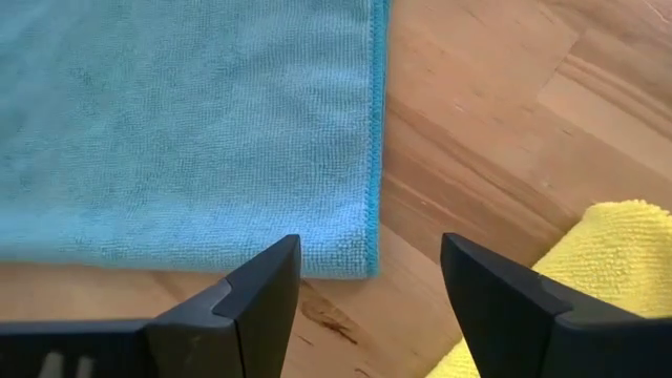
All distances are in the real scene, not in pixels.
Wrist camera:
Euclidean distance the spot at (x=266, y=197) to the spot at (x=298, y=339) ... 7.0 cm.
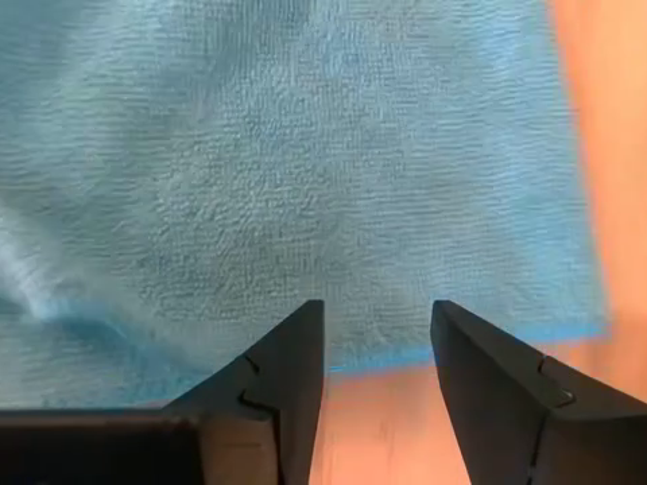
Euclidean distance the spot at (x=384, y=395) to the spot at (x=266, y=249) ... 5.4 cm.
